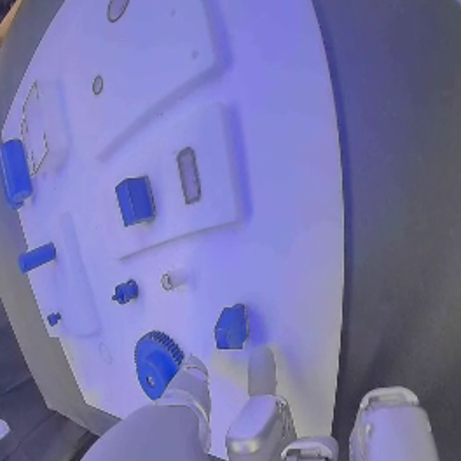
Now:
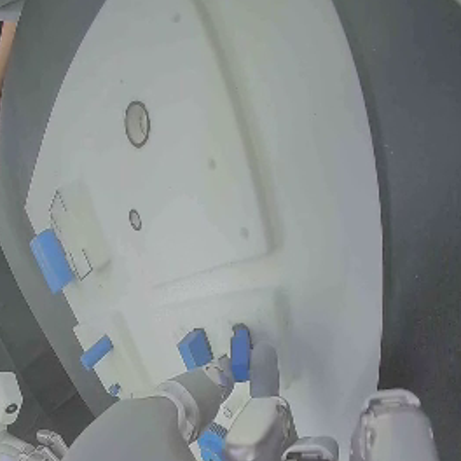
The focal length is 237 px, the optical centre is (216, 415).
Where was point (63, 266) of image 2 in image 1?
[23, 174]
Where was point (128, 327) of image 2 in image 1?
[75, 228]
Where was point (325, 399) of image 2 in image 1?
[285, 234]
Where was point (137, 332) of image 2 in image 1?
[82, 231]
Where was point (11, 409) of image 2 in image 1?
out of view
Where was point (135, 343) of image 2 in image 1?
[80, 248]
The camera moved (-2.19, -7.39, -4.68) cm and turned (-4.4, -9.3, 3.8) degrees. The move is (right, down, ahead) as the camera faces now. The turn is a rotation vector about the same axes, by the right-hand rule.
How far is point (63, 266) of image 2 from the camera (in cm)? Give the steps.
Match in image 1: (23, 174)
Lens distortion: too large to triangulate
Estimated depth ~ 22.7 cm
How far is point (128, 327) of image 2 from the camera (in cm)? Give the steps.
Match in image 1: (75, 228)
Lens distortion: too large to triangulate
Estimated depth ~ 23.2 cm
